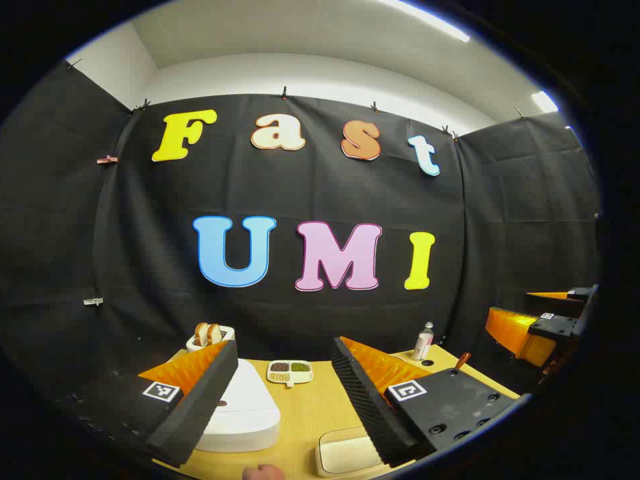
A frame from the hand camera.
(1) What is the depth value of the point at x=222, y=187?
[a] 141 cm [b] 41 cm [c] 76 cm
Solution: [c]
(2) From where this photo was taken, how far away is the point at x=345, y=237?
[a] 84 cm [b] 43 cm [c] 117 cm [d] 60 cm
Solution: [a]
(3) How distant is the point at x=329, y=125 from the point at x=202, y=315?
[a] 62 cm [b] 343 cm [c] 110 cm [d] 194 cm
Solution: [c]
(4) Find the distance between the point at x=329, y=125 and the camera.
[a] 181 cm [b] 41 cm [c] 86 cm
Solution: [c]
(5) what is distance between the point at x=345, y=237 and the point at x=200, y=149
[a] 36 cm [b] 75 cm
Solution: [b]
